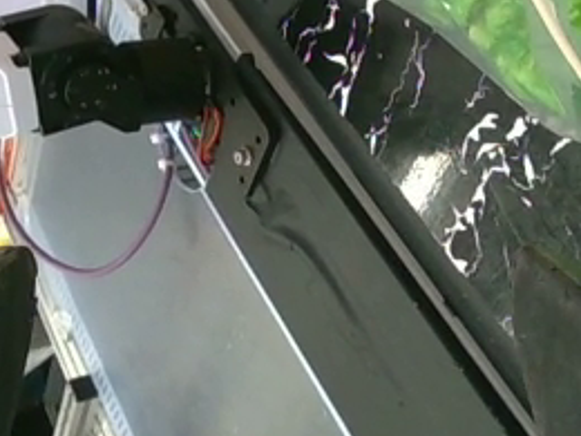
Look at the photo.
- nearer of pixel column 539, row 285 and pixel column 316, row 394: pixel column 539, row 285
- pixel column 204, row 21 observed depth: 25.5 inches
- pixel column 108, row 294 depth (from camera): 35.8 inches
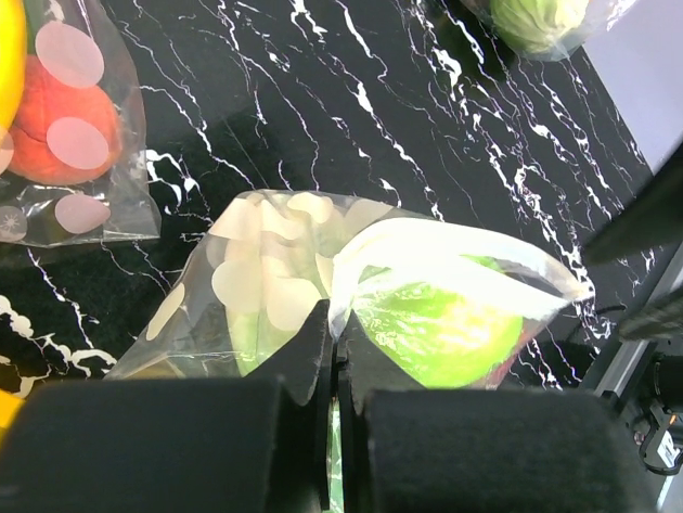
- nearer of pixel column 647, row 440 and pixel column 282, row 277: pixel column 282, row 277
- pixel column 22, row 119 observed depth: 7.6 inches
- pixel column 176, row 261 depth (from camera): 10.8 inches
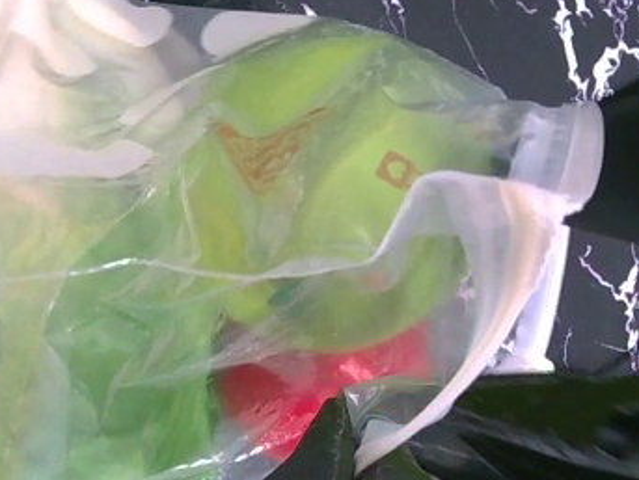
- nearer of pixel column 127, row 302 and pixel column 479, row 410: pixel column 479, row 410
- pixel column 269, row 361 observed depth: 7.3 inches
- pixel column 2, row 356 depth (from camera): 8.0 inches
